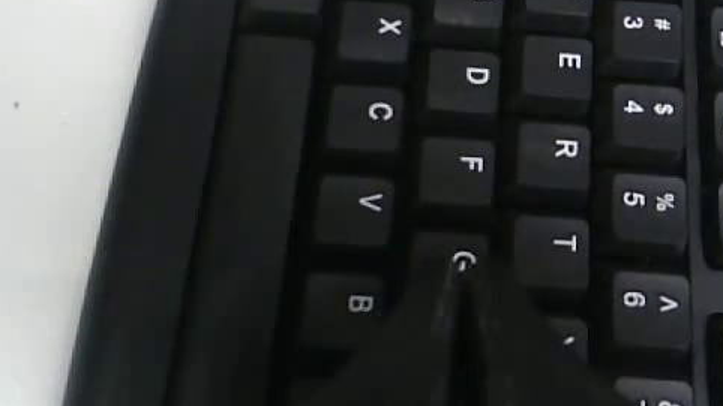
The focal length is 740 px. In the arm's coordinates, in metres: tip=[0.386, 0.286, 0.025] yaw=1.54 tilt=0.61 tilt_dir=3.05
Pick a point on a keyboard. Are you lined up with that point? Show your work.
Keyboard: pixel (465, 36)
Spot straight below the gripper: (456, 346)
Gap right in the image ≈ 0.001 m
Gap up in the image ≈ 0.062 m
Image right, in the arm's axes = (cos(yaw), sin(yaw)) = (cos(1.54), sin(1.54)) = (0.031, 1.000)
Image up, in the arm's axes = (-sin(yaw), cos(yaw)) = (-1.000, 0.031)
Move = gap right * image right + gap up * image up = 0.001 * (0.031, 1.000) + 0.062 * (-1.000, 0.031) = (-0.062, 0.003) m
New position = tip + move = (0.386, 0.286) + (-0.062, 0.003) = (0.324, 0.289) m
Distance to move = sqrt((-0.062)^2 + 0.003^2) = 0.062 m
Lined up (within 0.02 m)? 0.062 >= 0.02, so no
